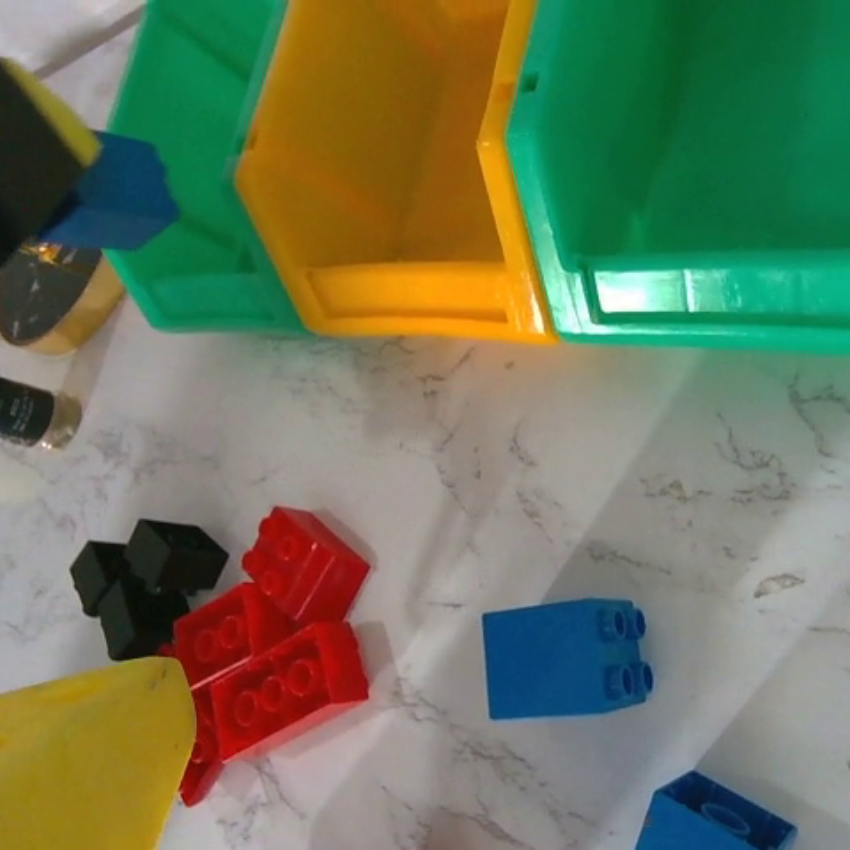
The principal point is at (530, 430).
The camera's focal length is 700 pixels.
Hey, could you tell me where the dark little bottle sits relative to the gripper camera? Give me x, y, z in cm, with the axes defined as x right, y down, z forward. [-30.3, -1.1, 40.2]
